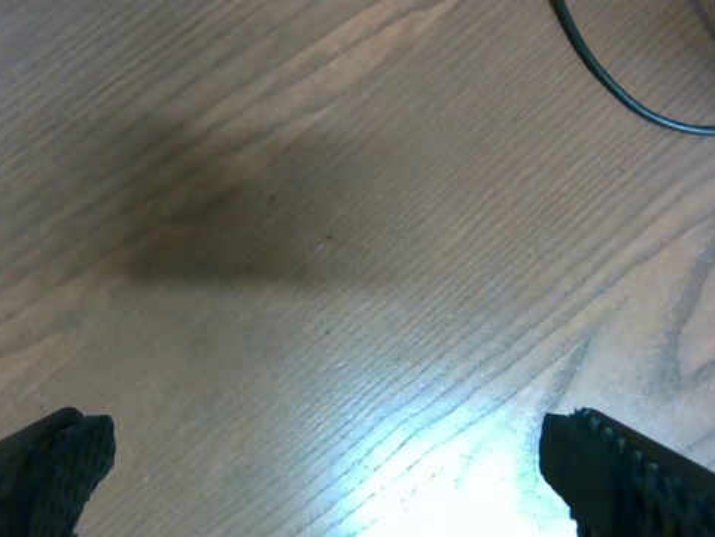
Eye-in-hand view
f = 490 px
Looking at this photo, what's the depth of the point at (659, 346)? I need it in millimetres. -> ~258 mm.
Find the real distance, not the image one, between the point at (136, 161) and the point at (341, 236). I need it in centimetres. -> ~11.6 cm.
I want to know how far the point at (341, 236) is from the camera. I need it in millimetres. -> ~253 mm.
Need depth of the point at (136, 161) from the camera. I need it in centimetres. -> ~25.0 cm.
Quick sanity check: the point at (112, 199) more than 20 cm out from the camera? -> Yes.
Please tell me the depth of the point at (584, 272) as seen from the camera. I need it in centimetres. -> ~25.9 cm.
